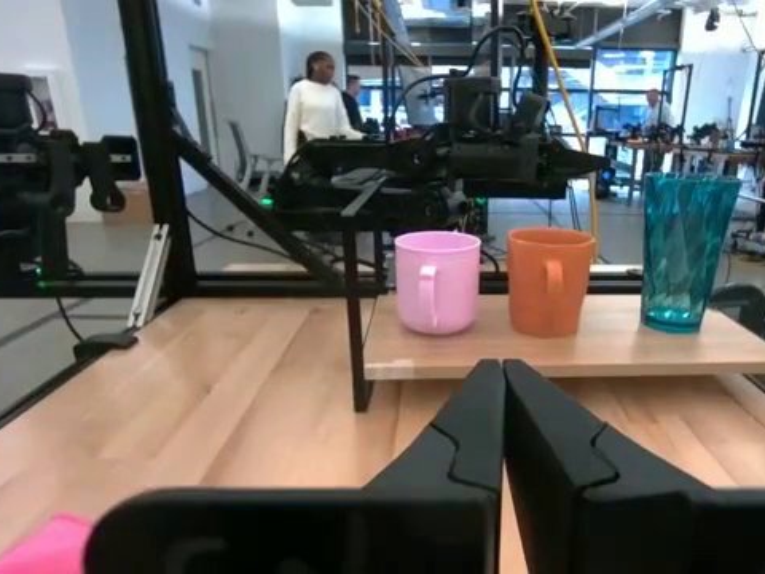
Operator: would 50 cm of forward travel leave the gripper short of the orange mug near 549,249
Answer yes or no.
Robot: no
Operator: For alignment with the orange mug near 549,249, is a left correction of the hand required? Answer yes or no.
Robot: no
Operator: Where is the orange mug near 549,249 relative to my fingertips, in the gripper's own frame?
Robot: 7.4 cm to the right; 7.9 cm down; 37.5 cm forward
